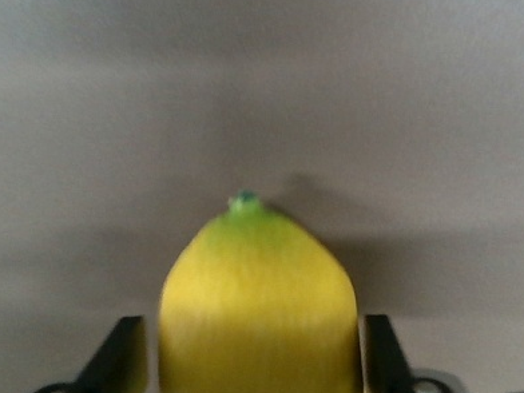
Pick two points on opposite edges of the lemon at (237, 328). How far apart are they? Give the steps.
Physical size ≈ 5.2 cm
Endpoints: (159, 328), (357, 328)
Apparent size = 357 − 159 = 198 px
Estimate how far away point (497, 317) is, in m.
0.17
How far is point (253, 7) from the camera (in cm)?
14.3
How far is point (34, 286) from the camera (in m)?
0.18
